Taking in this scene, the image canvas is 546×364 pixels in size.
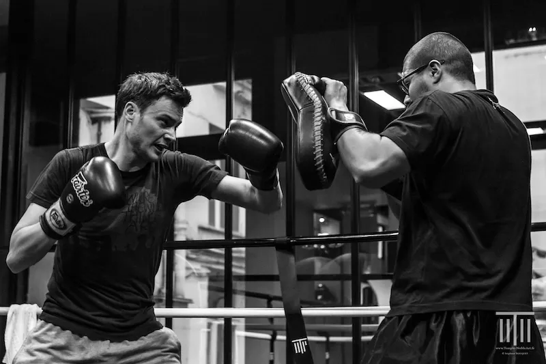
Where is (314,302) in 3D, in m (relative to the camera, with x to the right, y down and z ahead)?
(0.25, 0.73, 4.28)

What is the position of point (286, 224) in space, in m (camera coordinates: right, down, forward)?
(0.07, 0.23, 3.80)

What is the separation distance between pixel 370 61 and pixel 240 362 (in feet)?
6.71

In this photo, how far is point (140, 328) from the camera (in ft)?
7.04

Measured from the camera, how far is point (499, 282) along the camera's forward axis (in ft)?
5.24

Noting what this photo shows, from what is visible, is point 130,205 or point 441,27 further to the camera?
point 441,27

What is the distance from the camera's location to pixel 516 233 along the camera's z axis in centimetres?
165

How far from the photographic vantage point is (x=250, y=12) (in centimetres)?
442

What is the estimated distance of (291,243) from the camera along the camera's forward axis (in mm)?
2240

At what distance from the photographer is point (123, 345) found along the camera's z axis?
6.88 feet

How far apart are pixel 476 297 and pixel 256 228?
3.12m

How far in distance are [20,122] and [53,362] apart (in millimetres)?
2794

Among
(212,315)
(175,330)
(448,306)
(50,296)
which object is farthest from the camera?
(175,330)

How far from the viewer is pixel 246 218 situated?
4742 millimetres

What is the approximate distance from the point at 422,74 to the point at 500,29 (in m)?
2.33

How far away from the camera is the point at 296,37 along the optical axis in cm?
429

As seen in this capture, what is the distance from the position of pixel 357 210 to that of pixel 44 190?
76.5 inches

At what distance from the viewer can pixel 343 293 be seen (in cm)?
419

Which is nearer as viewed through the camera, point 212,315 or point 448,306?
point 448,306

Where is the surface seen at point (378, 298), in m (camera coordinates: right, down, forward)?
(0.61, 0.67, 4.09)

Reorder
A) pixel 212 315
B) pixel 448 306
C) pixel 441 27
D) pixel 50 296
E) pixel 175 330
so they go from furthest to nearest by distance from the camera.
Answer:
pixel 175 330, pixel 441 27, pixel 212 315, pixel 50 296, pixel 448 306

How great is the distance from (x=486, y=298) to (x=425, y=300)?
0.13 meters

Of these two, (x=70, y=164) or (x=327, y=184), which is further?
(x=70, y=164)
